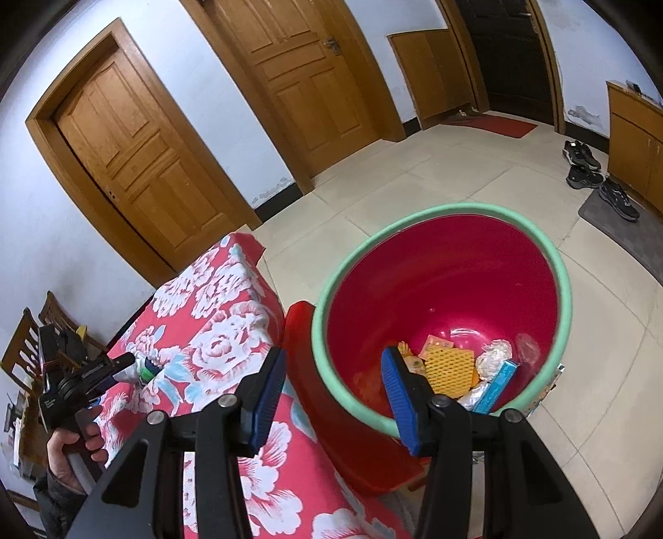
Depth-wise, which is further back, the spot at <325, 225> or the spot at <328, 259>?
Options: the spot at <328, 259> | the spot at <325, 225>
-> the spot at <325, 225>
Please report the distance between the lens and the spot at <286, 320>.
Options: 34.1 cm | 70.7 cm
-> 34.1 cm
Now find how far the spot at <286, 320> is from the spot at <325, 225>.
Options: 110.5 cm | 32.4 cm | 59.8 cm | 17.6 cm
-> 110.5 cm
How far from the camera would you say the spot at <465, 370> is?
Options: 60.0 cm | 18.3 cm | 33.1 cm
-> 33.1 cm
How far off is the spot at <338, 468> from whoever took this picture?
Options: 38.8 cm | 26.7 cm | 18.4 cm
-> 18.4 cm
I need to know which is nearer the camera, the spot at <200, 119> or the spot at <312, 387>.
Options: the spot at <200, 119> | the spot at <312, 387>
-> the spot at <312, 387>
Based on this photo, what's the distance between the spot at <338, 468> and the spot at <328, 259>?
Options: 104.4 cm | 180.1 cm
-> 104.4 cm
